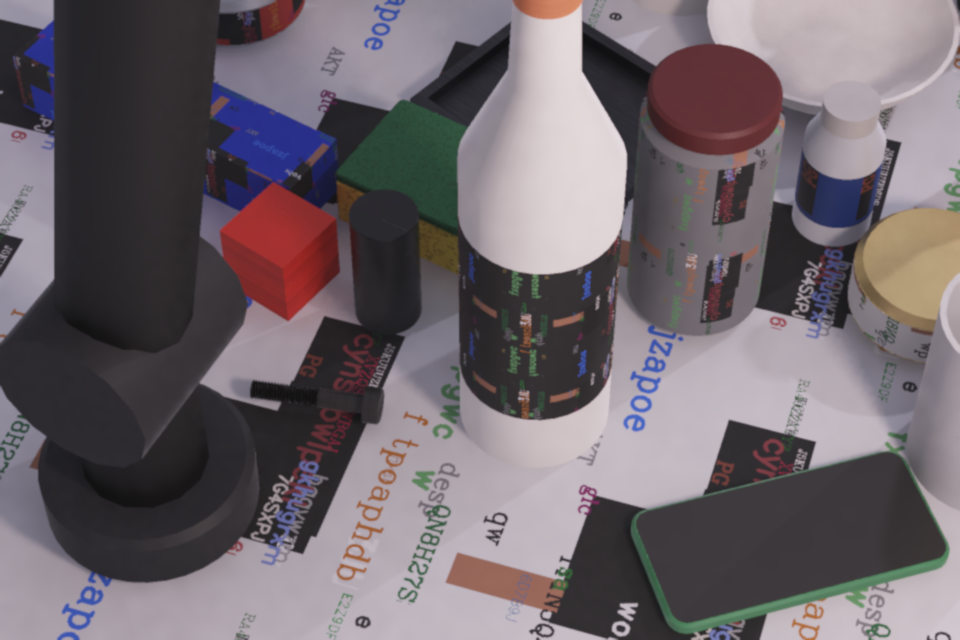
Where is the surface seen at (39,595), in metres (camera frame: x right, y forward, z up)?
(-0.212, 1.077, -0.132)

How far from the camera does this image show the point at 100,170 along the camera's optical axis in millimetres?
868

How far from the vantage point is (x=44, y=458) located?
1.09m

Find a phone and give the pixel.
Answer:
(788, 541)

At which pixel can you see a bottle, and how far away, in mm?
[840, 166], 1170 mm

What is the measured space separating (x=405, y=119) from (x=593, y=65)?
137mm

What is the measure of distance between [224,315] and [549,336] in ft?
0.50

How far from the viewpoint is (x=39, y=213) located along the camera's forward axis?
123.3 cm

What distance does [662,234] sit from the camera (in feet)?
3.68

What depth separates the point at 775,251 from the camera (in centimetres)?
121.6

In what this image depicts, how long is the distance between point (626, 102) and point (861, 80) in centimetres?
13.7

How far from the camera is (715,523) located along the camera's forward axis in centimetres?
109.3

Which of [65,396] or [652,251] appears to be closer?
[65,396]

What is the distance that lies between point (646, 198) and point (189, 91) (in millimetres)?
334

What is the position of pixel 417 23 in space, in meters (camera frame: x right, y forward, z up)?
(-0.037, 1.329, 0.176)

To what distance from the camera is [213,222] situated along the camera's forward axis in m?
1.23

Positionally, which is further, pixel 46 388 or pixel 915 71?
pixel 915 71

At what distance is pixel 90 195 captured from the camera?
884mm

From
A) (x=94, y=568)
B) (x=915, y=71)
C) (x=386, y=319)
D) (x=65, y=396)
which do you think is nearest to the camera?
(x=65, y=396)
